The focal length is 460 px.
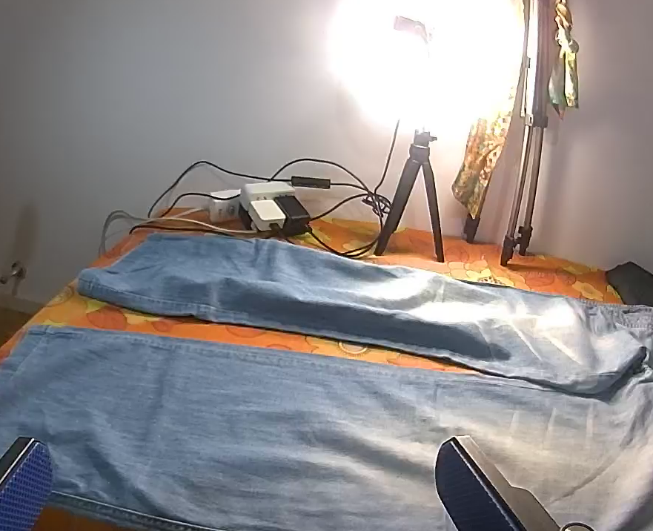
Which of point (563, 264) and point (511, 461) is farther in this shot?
point (563, 264)

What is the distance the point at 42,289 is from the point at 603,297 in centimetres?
123.3

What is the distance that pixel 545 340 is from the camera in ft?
1.679

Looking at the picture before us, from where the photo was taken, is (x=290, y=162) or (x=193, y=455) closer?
(x=193, y=455)

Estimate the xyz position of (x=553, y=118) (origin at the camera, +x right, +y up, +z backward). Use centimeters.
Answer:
(40.8, 26.2, -71.0)

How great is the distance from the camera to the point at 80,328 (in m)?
0.459

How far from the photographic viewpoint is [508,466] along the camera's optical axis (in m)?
0.340

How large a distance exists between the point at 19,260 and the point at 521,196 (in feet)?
3.743

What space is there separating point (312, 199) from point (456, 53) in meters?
0.355

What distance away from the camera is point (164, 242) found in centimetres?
65.9

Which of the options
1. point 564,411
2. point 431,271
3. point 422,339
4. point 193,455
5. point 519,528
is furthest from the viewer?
point 431,271

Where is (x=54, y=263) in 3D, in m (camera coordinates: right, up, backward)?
(-0.643, 0.015, -0.955)

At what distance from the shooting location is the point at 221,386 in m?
0.401

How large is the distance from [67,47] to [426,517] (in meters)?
0.961

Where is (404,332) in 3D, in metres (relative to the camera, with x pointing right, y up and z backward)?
(0.087, -0.073, -0.501)

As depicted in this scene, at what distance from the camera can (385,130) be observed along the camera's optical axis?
74.4cm

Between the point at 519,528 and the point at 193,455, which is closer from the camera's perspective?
the point at 519,528

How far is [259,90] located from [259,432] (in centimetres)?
58.8

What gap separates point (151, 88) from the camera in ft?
2.493

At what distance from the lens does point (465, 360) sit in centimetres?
47.9

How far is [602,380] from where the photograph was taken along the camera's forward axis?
43.2 cm

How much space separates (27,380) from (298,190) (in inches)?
20.89

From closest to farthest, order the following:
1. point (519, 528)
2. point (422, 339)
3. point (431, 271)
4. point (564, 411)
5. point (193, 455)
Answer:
point (519, 528) → point (193, 455) → point (564, 411) → point (422, 339) → point (431, 271)
